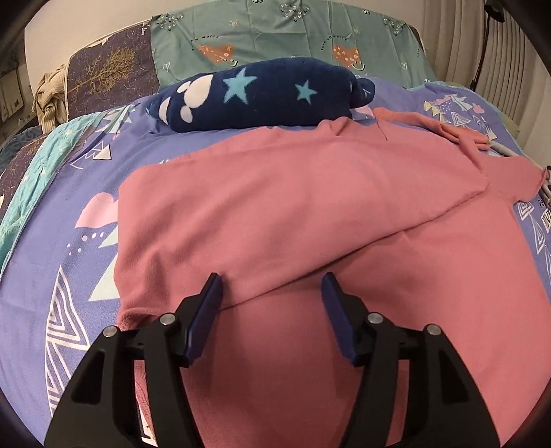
(1) please estimate depth for the spot at pixel 293,404
Answer in millimetres.
Solution: 71 millimeters
(2) Estimate the camera's range to the pink garment at 292,213. Answer in millimetres.
Solution: 144 millimeters
